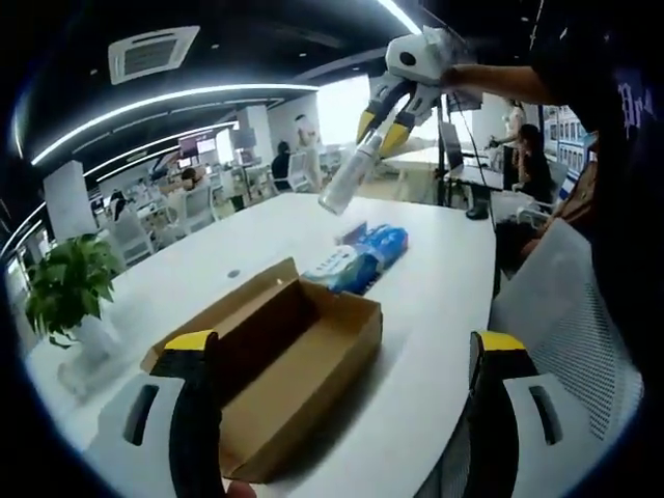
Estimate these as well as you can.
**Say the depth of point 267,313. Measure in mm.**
That's 308 mm.

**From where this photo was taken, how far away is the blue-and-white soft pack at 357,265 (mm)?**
Roughly 433 mm from the viewpoint.

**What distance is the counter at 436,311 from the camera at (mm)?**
Around 358 mm.

